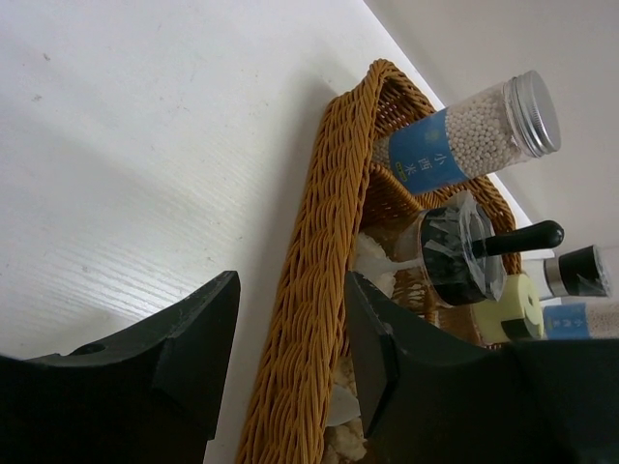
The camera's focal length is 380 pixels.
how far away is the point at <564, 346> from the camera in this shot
Seen from the camera, the point at <564, 346> lies at a depth of 33mm.
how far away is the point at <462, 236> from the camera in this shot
Seen from the camera, the point at <462, 236> lies at a depth of 203mm.
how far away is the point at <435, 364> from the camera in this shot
Seen from the camera, the point at <435, 364> lies at a depth of 51mm.
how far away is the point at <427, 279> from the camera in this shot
Seen from the camera, the point at <427, 279> lies at a depth of 213mm.
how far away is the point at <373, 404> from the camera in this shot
Seen from the camera, the point at <373, 404> lies at a depth of 93mm.
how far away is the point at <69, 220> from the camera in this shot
Seen from the camera, the point at <69, 220> lies at a depth of 180mm.
